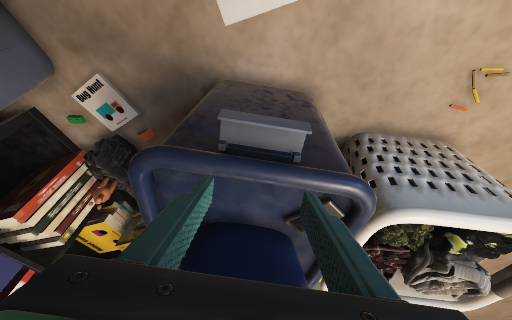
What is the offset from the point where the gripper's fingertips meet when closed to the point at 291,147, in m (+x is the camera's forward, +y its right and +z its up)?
(0.146, 0.054, 0.053)

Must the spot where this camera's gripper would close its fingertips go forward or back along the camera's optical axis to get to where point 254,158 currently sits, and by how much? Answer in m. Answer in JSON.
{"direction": "forward", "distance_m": 0.147}

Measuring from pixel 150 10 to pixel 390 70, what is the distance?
61.0cm

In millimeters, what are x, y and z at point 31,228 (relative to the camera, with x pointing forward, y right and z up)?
(668, -660, -201)

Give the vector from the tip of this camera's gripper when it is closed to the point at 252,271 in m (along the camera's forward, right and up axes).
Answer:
(0.144, -0.007, -0.138)

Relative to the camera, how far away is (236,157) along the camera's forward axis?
32.7cm

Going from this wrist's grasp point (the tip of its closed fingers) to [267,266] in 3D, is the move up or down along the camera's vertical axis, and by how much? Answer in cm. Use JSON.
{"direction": "down", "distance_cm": 13.6}

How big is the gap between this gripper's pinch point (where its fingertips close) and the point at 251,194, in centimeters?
17.6

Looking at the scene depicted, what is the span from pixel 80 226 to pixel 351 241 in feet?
3.16

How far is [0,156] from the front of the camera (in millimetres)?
878

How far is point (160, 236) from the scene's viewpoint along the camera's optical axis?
0.10 m

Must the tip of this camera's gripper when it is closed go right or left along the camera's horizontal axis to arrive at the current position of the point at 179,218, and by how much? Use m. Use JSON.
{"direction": "left", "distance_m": 0.043}

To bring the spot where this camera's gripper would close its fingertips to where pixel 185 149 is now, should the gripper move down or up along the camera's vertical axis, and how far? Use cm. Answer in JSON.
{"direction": "up", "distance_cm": 4.8}

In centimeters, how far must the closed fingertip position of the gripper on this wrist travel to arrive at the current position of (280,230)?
26.3

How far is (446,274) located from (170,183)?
673mm

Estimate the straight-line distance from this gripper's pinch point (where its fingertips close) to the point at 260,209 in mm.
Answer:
206

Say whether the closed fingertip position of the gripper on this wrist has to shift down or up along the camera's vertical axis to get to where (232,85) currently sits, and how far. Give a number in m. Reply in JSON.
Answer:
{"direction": "up", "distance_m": 0.230}

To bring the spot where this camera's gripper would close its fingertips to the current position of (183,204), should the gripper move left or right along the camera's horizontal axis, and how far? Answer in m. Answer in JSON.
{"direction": "left", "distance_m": 0.046}

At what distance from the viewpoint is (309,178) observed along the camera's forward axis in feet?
1.05

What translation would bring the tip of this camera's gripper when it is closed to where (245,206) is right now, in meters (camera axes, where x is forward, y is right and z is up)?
(0.197, -0.020, -0.049)
